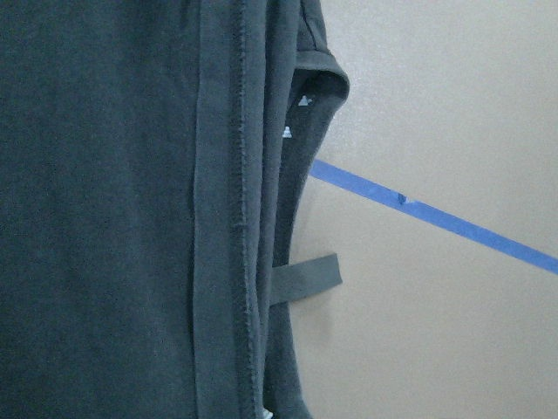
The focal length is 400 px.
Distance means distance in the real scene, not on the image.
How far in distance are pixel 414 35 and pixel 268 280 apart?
7.01 inches

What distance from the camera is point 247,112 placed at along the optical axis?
0.593ft

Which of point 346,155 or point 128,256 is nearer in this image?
point 128,256

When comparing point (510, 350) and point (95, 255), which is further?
point (510, 350)

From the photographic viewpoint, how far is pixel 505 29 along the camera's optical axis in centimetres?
27.5

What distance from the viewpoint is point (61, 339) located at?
15.0cm

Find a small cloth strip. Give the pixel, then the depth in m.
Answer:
(305, 278), 0.194 m

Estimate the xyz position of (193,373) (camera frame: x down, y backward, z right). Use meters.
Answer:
(0.065, -0.160, -0.034)

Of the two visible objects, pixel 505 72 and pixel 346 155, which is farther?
pixel 505 72

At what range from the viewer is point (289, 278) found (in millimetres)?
188

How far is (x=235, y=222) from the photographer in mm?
172

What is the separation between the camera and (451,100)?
0.816 feet

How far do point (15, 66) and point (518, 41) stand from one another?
30.0 centimetres

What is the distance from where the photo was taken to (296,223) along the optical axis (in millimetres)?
203

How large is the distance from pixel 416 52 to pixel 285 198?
0.132 metres

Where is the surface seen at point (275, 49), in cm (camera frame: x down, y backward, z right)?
(-7.6, -19.3, -0.2)

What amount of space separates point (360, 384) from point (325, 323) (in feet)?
0.116

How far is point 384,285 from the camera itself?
0.214 m
